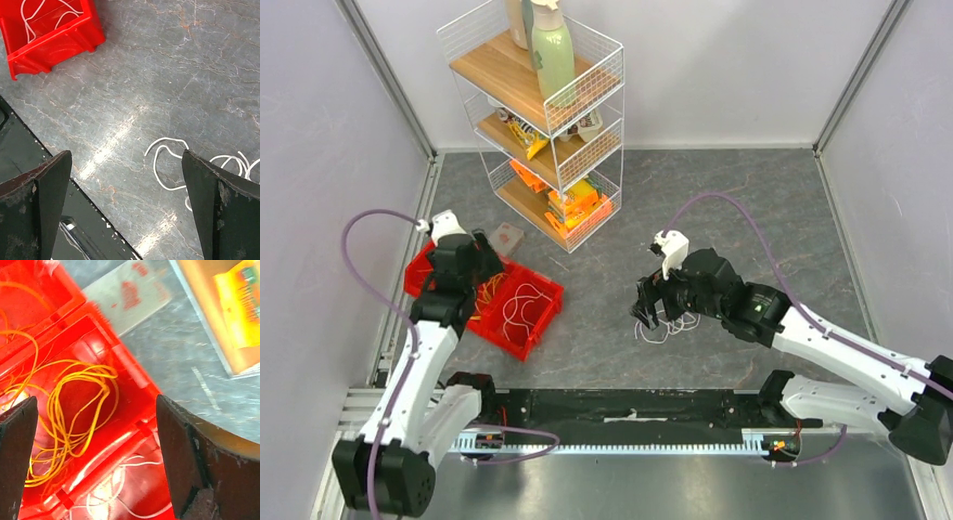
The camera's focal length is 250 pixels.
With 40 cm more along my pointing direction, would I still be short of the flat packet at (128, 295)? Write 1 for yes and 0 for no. 0
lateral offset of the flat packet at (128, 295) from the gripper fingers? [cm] 3.7 cm right
